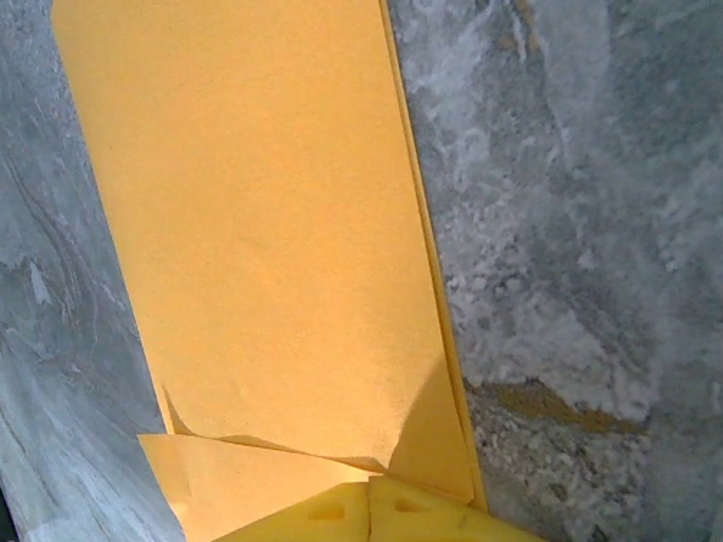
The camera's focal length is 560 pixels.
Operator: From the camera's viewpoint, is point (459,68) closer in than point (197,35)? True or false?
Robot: True.
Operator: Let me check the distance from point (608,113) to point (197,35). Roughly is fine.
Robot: My estimate is 7 cm.
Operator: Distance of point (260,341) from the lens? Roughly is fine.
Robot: Around 11 cm.
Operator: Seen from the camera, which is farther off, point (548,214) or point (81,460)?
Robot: point (81,460)
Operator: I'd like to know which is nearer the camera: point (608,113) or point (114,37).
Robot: That's point (608,113).
